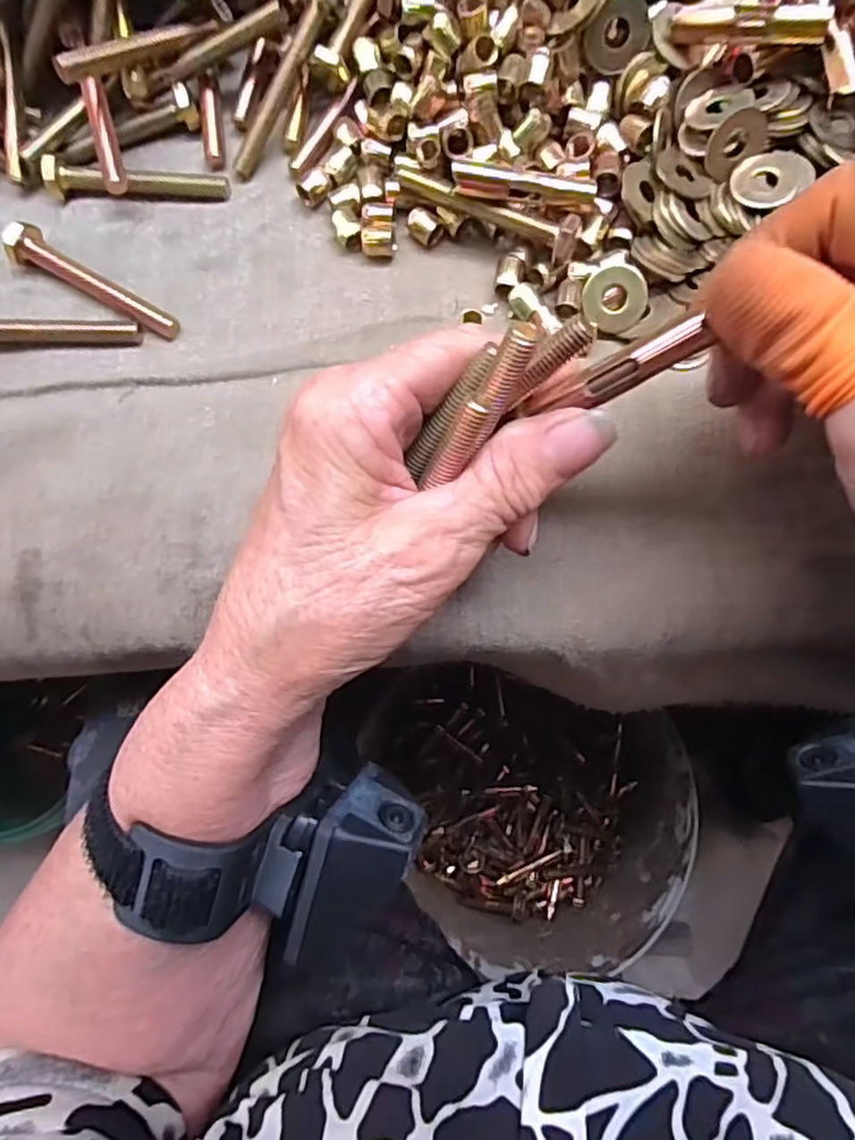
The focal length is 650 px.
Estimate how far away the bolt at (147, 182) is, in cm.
23.4
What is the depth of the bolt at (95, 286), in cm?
22.8
